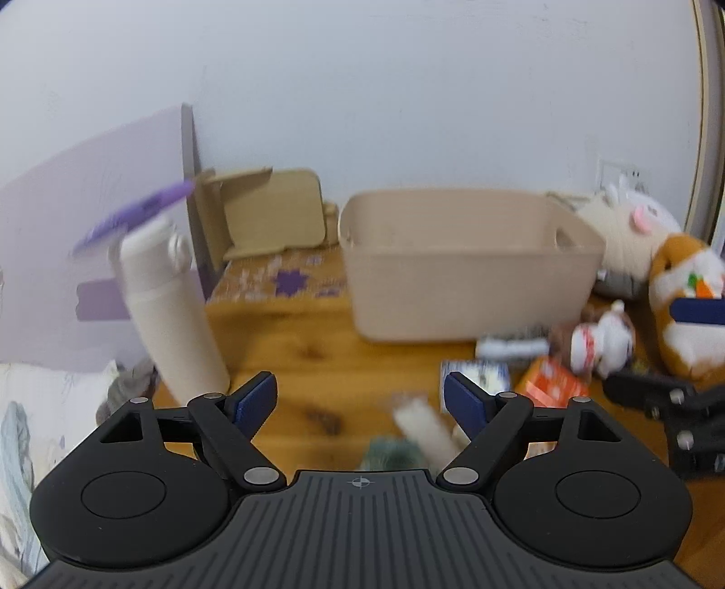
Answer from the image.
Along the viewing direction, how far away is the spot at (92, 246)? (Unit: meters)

About 0.188 metres

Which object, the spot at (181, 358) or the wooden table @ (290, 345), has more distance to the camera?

The wooden table @ (290, 345)

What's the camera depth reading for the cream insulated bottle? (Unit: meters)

About 0.246 metres

